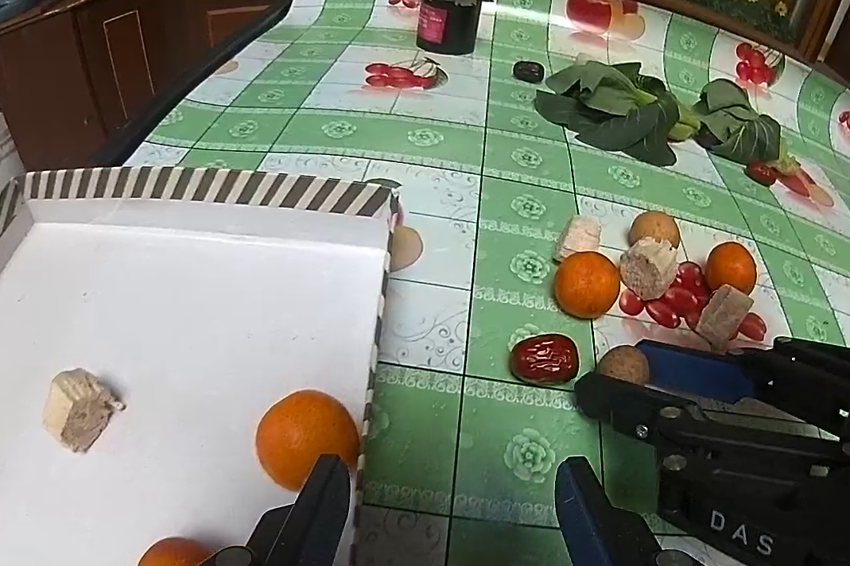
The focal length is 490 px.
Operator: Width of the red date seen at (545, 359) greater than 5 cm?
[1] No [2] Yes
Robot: 1
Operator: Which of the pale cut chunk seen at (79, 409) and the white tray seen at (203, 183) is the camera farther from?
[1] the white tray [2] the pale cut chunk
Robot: 1
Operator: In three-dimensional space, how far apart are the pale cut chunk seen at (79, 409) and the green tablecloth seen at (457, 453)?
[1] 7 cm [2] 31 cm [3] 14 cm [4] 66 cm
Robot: 3
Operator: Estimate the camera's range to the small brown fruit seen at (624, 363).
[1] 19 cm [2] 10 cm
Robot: 1
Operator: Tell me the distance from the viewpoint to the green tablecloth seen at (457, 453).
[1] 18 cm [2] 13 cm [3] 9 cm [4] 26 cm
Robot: 1
